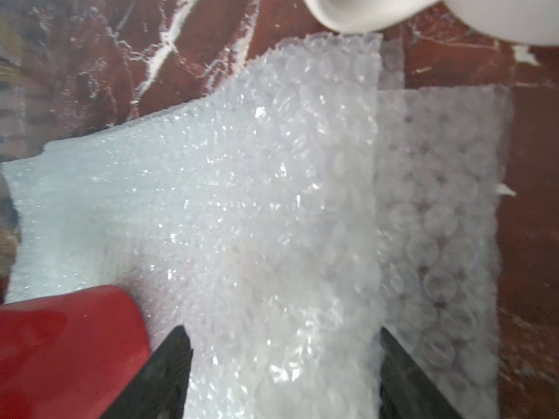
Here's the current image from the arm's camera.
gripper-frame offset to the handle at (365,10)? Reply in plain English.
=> The fingertips will meet the handle at (365,10) after a gripper-frame move of 2.7 centimetres right, 9.1 centimetres up and 4.2 centimetres forward.
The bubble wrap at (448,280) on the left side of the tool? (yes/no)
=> no
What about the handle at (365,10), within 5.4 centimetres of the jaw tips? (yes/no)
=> no
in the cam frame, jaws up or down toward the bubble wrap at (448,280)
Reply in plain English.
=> Go up to aim at the bubble wrap at (448,280).
